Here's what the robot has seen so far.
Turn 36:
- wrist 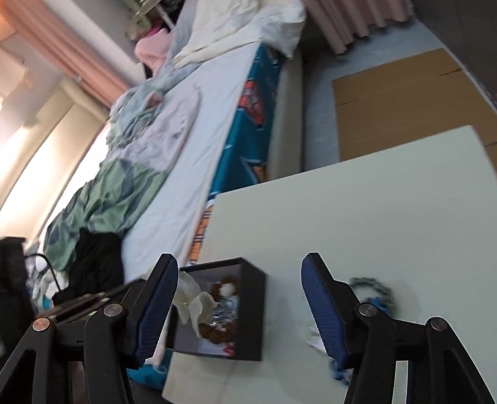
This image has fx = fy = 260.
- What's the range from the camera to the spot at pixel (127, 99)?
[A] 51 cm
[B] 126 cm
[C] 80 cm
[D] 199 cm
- B
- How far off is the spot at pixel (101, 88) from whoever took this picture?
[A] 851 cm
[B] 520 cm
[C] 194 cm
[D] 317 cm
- C
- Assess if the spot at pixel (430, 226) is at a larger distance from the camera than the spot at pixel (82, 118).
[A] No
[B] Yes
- A
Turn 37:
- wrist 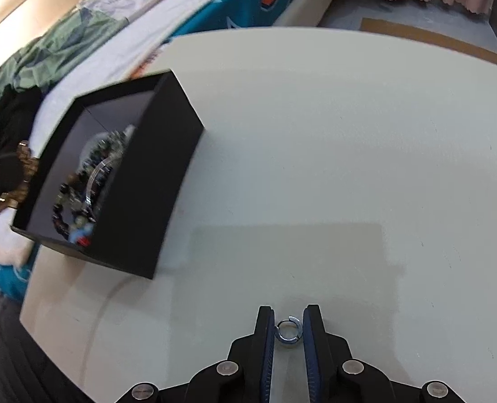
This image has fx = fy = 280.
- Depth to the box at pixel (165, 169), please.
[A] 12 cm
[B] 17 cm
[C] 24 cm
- B
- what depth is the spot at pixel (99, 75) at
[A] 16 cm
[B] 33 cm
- B
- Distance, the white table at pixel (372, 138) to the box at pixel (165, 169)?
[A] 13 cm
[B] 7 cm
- A
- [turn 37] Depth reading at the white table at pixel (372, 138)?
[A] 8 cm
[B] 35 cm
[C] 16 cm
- C
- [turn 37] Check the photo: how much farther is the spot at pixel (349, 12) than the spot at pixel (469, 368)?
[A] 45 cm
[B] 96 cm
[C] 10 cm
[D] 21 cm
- B
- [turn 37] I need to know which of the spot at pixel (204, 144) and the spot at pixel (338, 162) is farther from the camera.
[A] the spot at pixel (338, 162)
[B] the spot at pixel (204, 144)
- B
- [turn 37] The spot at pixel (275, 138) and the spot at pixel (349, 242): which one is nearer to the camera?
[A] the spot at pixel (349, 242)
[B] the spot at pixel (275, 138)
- A
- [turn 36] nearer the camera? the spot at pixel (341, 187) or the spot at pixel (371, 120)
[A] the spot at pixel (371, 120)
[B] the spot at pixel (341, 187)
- B
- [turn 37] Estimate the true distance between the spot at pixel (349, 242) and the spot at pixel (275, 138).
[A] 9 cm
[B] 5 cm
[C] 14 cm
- A
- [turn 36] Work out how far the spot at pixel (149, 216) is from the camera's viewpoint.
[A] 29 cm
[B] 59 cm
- B
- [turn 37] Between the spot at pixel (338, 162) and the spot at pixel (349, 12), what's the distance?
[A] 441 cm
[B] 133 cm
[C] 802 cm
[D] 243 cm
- B
